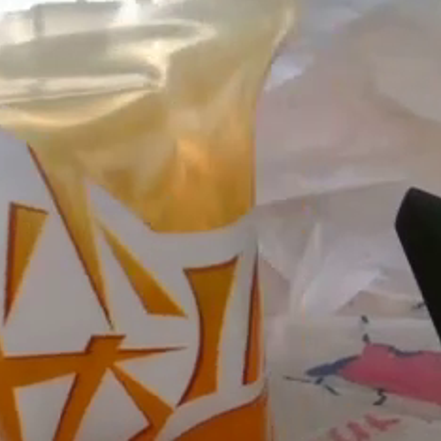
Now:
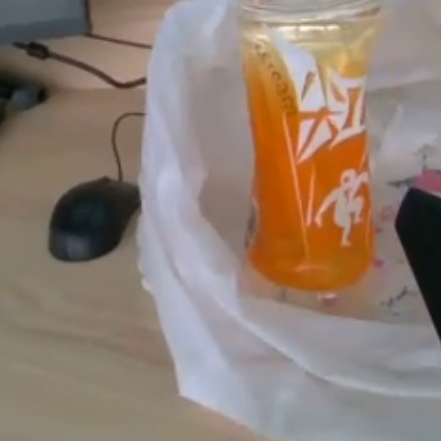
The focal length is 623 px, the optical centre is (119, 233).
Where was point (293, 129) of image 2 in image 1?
[1, 406]
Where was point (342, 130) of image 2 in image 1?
[181, 404]
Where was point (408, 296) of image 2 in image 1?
out of view
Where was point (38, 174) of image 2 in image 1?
out of view
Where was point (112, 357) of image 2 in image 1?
out of view
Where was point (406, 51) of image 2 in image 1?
[330, 139]
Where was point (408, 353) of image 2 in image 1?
out of view
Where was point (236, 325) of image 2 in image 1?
out of view
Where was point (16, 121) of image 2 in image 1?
out of view
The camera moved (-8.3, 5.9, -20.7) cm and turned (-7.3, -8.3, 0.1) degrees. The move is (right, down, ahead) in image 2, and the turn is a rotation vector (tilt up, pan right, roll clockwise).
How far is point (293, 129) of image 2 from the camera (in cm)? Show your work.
In image 1: (1, 406)
Lens distortion: small
With the camera's turn undone = (1, 406) rotated by (7.3, 8.3, -0.1) degrees = (95, 321)
Disparity in x = 95 - 293 = -198 px
Pixels from centre = 95 - 119 = -24 px
Depth = (focal length * move right - pixels from centre * move ahead) / disparity = (623 * (-8.3) - (-24) * (-20.7)) / (-198) = (-5170.9 - 496.8) / (-198) = -5667.7 / (-198) = 28.6 cm
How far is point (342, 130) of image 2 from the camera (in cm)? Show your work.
In image 1: (181, 404)
Lens distortion: small
With the camera's turn undone = (181, 404) rotated by (7.3, 8.3, -0.1) degrees = (272, 324)
Disparity in y = 324 - 130 = 194 px
Pixels from centre = 324 - 233 = 91 px
Depth = (focal length * move down - pixels from centre * move ahead) / disparity = (623 * 5.9 - 91 * (-20.7)) / 194 = (3675.7 - (-1883.7)) / 194 = 5559.4 / 194 = 28.7 cm
